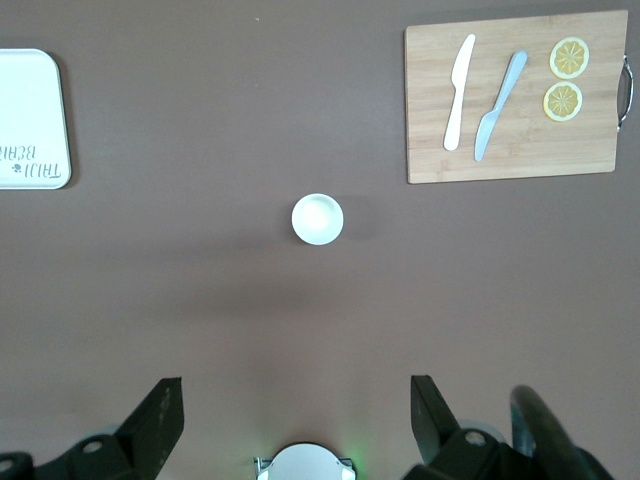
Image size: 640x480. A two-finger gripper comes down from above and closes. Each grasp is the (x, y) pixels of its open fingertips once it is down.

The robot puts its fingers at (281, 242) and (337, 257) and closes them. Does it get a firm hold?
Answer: No

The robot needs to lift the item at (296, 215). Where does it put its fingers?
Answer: [[290, 210], [345, 224]]

